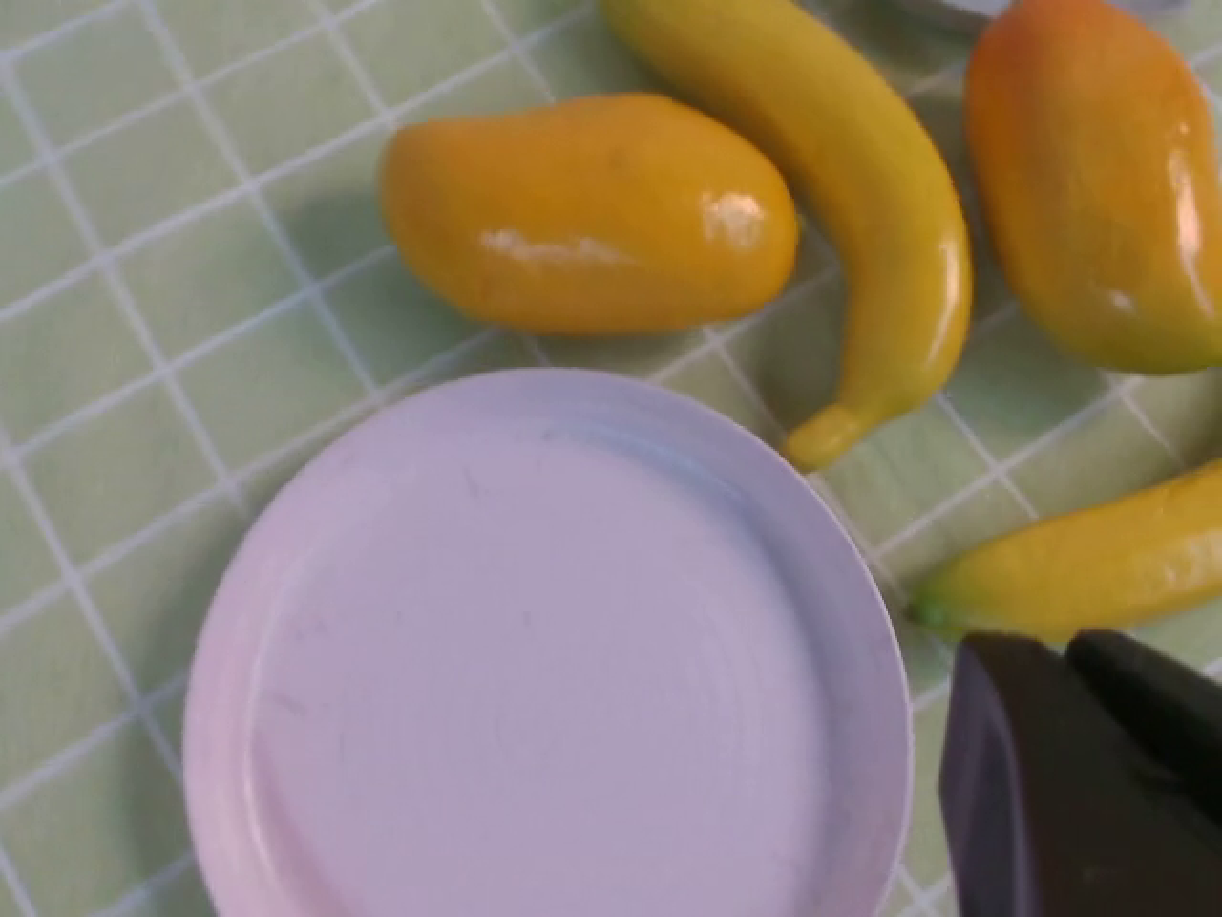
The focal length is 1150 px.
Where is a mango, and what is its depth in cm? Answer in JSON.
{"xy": [592, 211], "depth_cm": 30.9}
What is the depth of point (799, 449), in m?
0.324
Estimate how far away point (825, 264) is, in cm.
36.2
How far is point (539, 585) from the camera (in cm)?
32.7
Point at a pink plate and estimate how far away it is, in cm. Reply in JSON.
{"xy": [545, 650], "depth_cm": 32.1}
